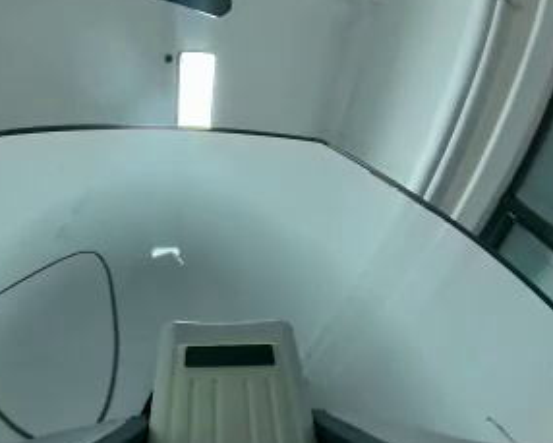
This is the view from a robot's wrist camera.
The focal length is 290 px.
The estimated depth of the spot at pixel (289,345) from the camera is 0.110 m.
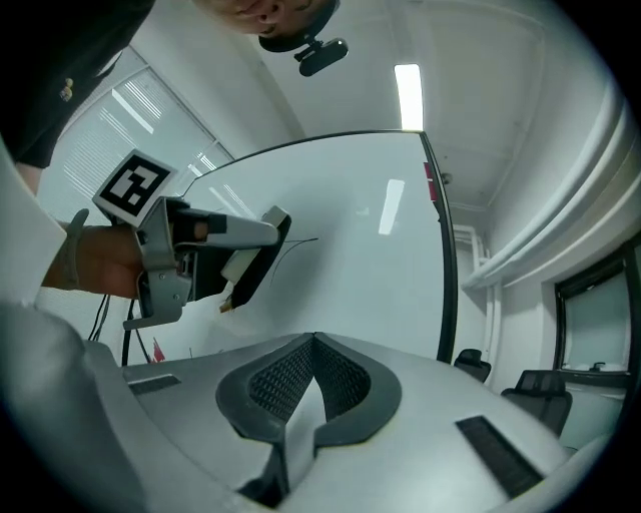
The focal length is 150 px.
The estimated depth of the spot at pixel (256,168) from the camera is 0.499 m.
